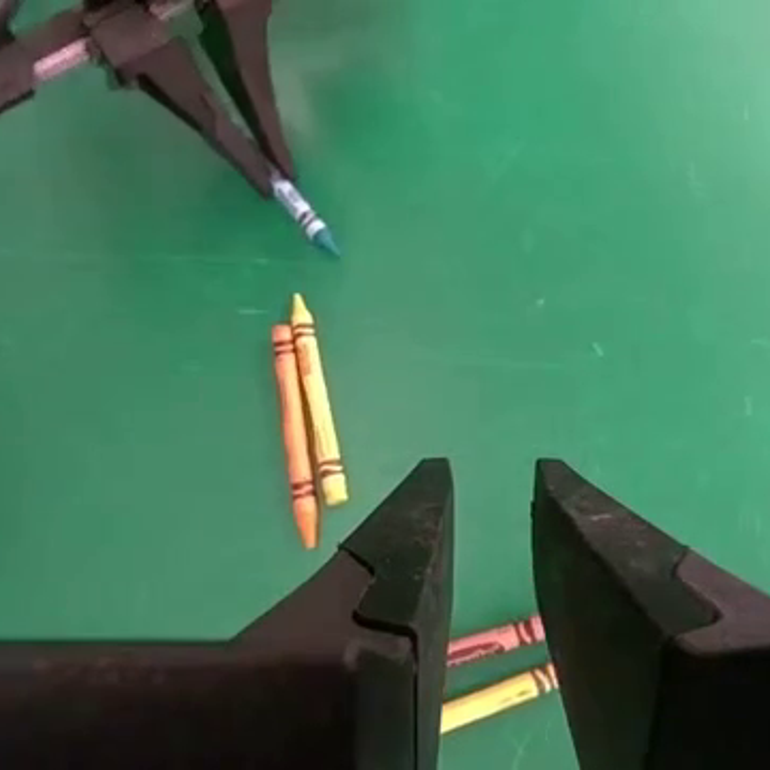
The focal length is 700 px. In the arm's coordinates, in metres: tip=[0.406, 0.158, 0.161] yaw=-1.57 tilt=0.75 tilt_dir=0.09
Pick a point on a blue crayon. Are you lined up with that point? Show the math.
Blue crayon: at (287, 195)
Spot straight below the gripper: (500, 593)
Gap right in the image ≈ -0.089 m
Gap up in the image ≈ 0.167 m
Image right, in the arm's axes = (cos(yaw), sin(yaw)) = (cos(-1.57), sin(-1.57)) = (0.001, -1.000)
Image up, in the arm's axes = (-sin(yaw), cos(yaw)) = (1.000, 0.001)
Move = gap right * image right + gap up * image up = -0.089 * (0.001, -1.000) + 0.167 * (1.000, 0.001) = (0.167, 0.089) m
Target = tip + move = (0.406, 0.158) + (0.167, 0.089) = (0.573, 0.247) m
Length of the move = sqrt(0.167^2 + 0.089^2) = 0.189 m
Lined up (within 0.02 m)? 0.189 >= 0.02, so no
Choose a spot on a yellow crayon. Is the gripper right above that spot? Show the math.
Yellow crayon: at (302, 321)
Spot straight below the gripper: (500, 593)
Gap right in the image ≈ -0.080 m
Gap up in the image ≈ 0.108 m
Image right, in the arm's axes = (cos(yaw), sin(yaw)) = (cos(-1.57), sin(-1.57)) = (0.001, -1.000)
Image up, in the arm's axes = (-sin(yaw), cos(yaw)) = (1.000, 0.001)
Move = gap right * image right + gap up * image up = -0.080 * (0.001, -1.000) + 0.108 * (1.000, 0.001) = (0.108, 0.080) m
Target = tip + move = (0.406, 0.158) + (0.108, 0.080) = (0.514, 0.238) m
Length of the move = sqrt(0.108^2 + 0.080^2) = 0.134 m
Lined up (within 0.02 m)? 0.134 >= 0.02, so no
